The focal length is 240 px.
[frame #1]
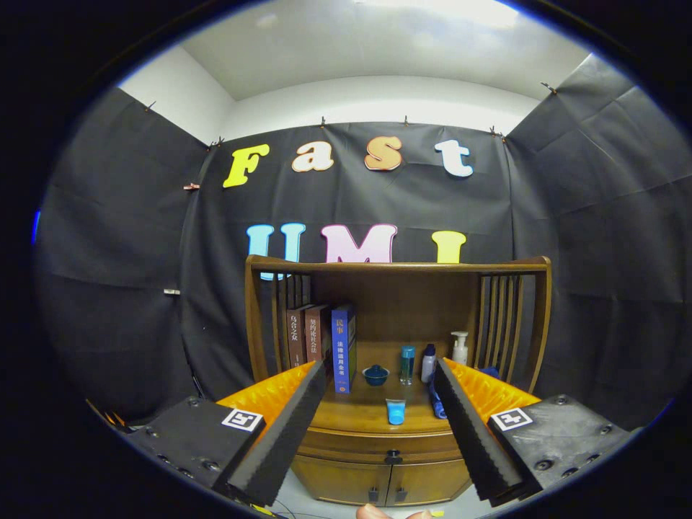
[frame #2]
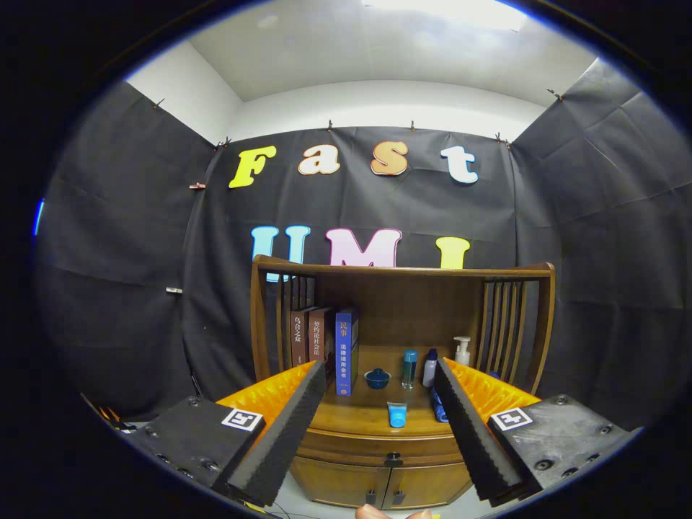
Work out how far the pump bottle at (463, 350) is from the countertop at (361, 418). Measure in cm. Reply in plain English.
It's about 34.2 cm.

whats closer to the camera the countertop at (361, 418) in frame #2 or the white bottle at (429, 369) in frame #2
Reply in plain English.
The countertop is nearer the lens.

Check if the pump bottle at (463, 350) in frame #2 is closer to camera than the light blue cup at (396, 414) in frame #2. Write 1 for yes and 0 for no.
0

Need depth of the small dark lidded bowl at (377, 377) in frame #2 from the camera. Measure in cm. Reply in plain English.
Estimated at 56.8 cm.

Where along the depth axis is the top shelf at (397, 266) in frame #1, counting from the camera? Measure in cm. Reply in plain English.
I'd say 36.9 cm.

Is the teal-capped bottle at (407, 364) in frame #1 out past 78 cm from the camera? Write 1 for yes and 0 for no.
0

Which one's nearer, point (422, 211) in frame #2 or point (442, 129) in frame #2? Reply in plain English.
Going with point (422, 211) in frame #2.

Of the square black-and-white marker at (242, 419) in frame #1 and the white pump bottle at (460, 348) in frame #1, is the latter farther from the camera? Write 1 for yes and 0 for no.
1

